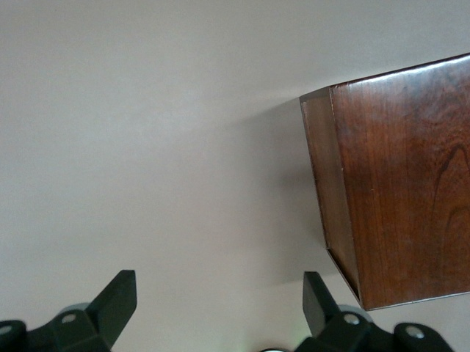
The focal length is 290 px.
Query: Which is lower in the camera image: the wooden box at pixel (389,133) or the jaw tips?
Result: the jaw tips
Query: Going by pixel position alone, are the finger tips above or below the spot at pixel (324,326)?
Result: above
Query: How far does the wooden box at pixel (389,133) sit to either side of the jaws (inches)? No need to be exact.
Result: 8 to the right
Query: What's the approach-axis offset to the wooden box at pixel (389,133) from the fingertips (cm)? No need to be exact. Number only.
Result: 22
